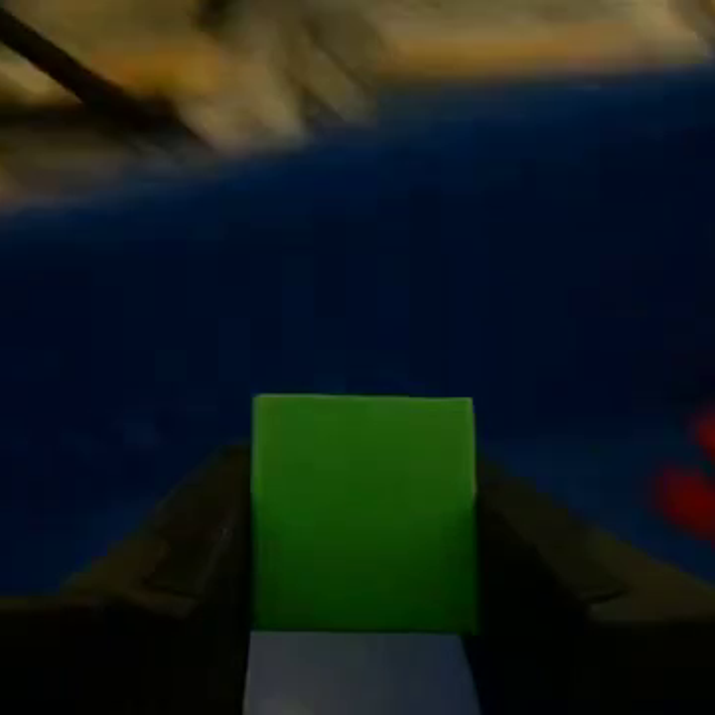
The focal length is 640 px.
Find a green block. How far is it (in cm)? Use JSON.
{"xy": [364, 459], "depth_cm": 8.7}
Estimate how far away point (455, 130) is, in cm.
21.0
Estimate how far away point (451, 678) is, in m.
0.290
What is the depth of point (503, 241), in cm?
24.6
